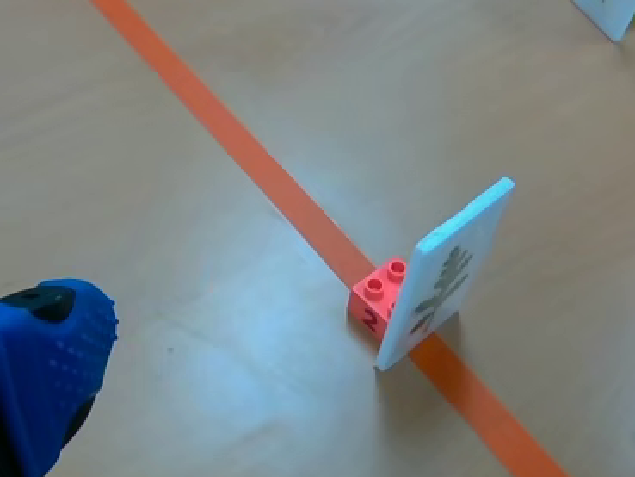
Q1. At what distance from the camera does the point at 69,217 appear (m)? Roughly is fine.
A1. ~0.35 meters

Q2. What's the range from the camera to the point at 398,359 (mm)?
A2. ~313 millimeters

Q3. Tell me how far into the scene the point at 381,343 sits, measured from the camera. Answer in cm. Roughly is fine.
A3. ~32 centimeters

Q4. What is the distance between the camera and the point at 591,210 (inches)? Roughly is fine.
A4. ~15 inches

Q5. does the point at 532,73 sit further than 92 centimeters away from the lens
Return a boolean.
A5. False

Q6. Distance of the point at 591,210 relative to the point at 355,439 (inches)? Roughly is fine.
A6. ~8 inches

